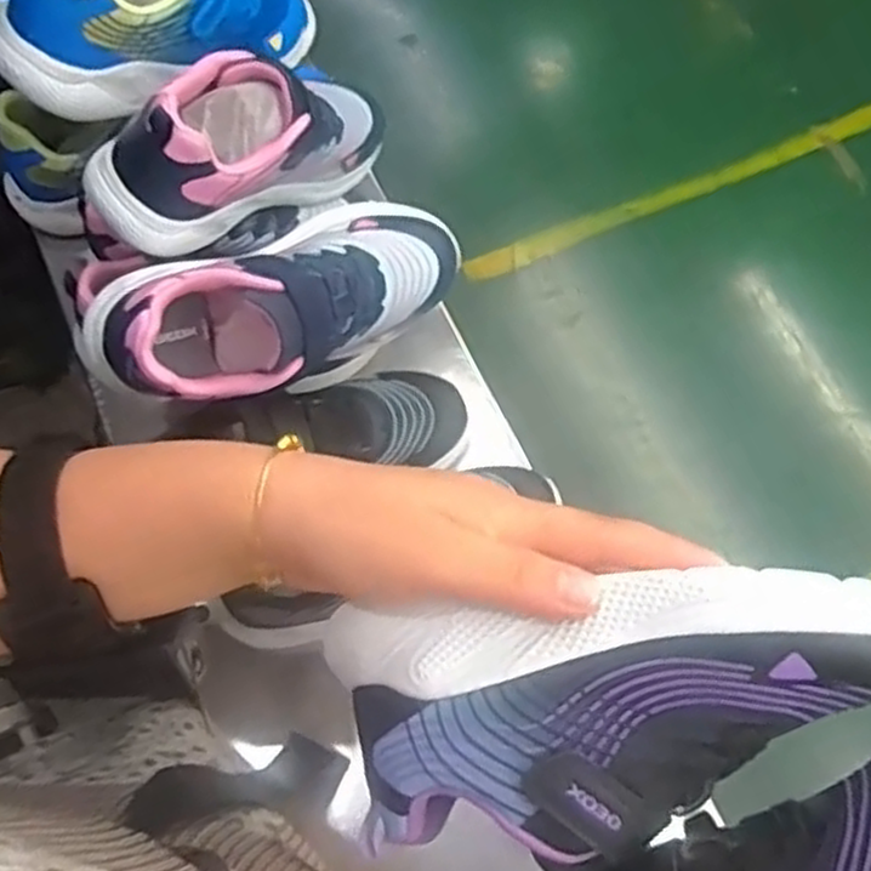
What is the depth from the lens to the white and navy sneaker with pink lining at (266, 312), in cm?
57.7
